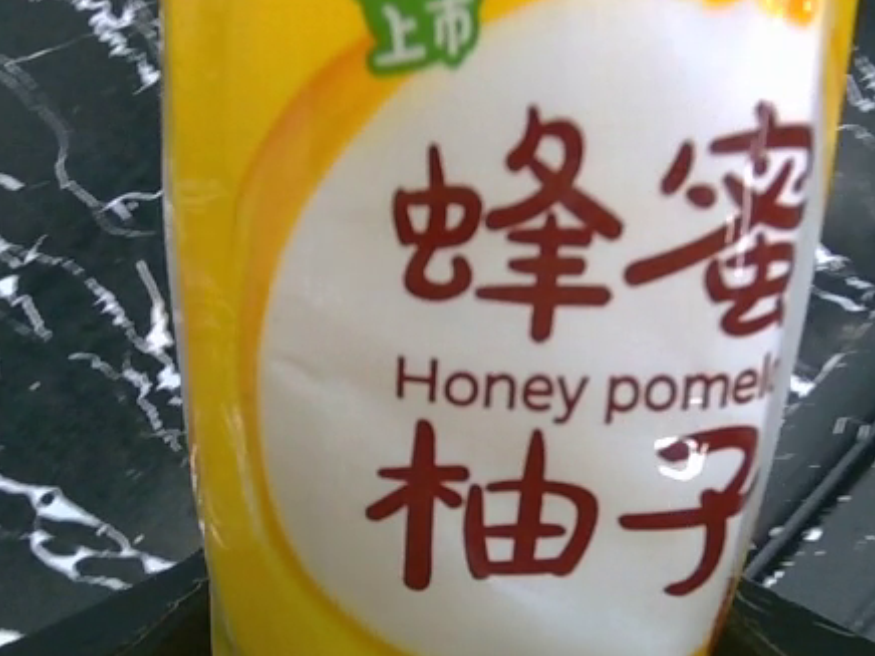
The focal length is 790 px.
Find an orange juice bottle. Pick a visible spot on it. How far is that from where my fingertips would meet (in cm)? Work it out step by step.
Where the fingertips would meet: pixel (454, 528), depth ≈ 14.9 cm
Orange juice bottle: pixel (494, 183), depth ≈ 6.1 cm
Forward = object depth - fingertip depth = 6.1 - 14.9 = -8.8 cm
Right of the fingertips ≈ 0.4 cm
Down from the fingertips ≈ -3.8 cm
Total distance = sqrt(forward^2 + right^2 + down^2) = sqrt((-8.8)^2 + 0.4^2 + (-3.8)^2) = 9.6 cm
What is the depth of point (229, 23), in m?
0.061
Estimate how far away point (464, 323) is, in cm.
6.4
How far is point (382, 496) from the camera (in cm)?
6.9
